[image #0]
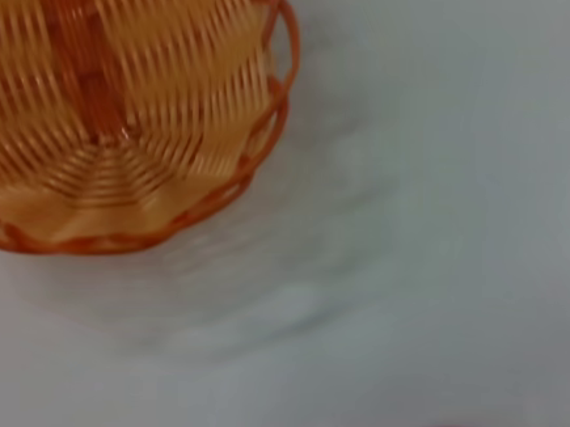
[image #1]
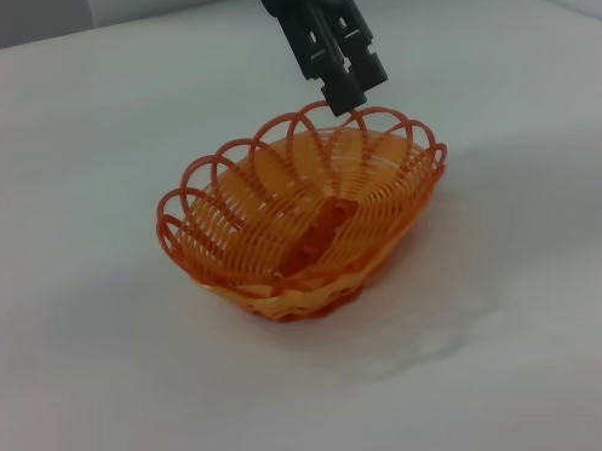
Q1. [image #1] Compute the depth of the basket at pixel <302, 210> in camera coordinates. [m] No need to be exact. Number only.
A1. 0.39

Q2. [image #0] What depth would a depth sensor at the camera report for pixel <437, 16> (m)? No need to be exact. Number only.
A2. 0.28

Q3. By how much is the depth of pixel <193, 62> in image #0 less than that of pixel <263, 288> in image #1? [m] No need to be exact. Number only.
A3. 0.06

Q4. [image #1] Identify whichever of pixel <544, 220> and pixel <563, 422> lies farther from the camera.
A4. pixel <544, 220>

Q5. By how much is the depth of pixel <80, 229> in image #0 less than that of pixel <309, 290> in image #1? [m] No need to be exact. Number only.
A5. 0.10

